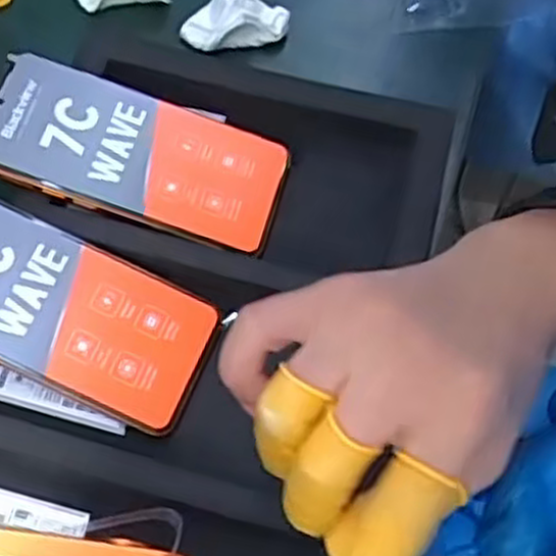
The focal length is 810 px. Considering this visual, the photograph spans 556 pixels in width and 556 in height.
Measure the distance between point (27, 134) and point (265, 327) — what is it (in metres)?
0.23

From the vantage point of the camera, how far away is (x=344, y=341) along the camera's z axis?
0.837 feet

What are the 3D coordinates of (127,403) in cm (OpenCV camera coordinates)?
(-7.4, 6.2, 39.4)

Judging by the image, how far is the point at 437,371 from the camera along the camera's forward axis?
0.24 m

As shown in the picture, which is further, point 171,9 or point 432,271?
point 171,9

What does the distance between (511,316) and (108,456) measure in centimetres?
19.6

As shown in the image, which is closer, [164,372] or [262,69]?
[164,372]

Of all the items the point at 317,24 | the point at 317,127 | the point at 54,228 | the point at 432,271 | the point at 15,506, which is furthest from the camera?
the point at 317,24

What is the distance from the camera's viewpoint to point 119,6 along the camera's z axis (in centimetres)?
52.2

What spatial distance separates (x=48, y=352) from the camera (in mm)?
393

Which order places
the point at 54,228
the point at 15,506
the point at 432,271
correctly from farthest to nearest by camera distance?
the point at 54,228, the point at 15,506, the point at 432,271

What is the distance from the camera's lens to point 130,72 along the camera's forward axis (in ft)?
1.55

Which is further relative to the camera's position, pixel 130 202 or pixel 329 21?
pixel 329 21

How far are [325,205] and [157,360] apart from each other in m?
0.13

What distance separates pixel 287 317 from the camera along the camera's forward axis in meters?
0.26

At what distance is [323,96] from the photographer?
18.45 inches

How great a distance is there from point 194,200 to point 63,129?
8.1cm

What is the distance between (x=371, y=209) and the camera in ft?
1.54

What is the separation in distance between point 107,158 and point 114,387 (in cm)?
12.8

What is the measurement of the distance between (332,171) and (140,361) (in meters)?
0.16

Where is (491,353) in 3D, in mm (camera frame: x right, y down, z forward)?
(65, 23, 250)

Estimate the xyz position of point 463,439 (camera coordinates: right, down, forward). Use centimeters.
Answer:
(5.4, 4.7, 24.0)

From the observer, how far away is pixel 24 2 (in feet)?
1.71
